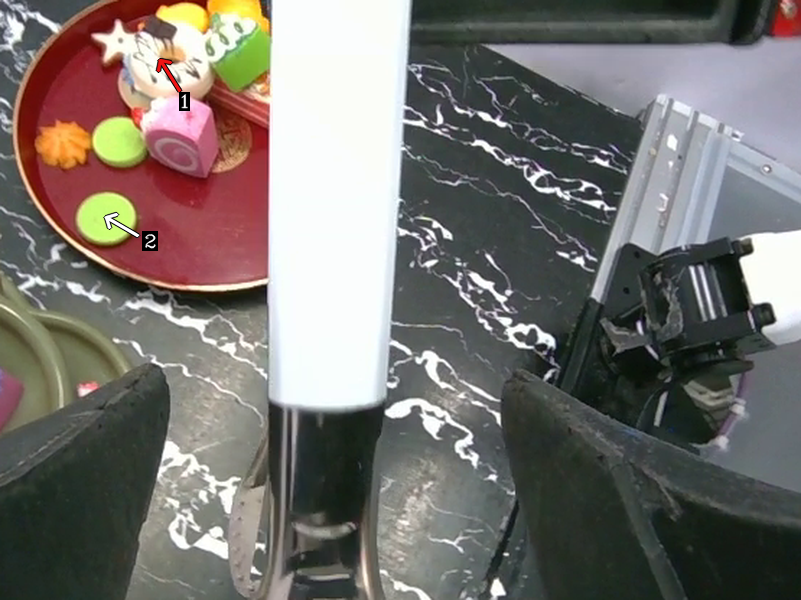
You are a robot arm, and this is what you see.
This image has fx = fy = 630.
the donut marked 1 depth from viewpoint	47.8 cm
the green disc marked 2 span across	4.7 cm
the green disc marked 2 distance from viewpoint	48.3 cm
